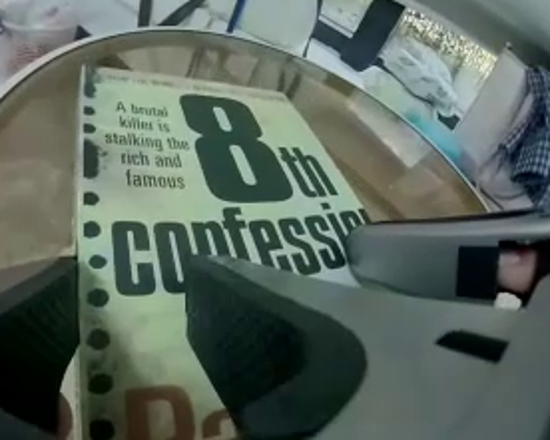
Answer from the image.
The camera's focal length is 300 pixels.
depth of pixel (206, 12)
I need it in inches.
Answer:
The depth is 22.8 in.
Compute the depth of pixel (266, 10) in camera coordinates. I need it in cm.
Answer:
55.0 cm.
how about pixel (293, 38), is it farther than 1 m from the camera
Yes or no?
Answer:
no
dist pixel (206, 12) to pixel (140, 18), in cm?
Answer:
About 20.8 cm, straight-line.
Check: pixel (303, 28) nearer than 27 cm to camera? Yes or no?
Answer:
no
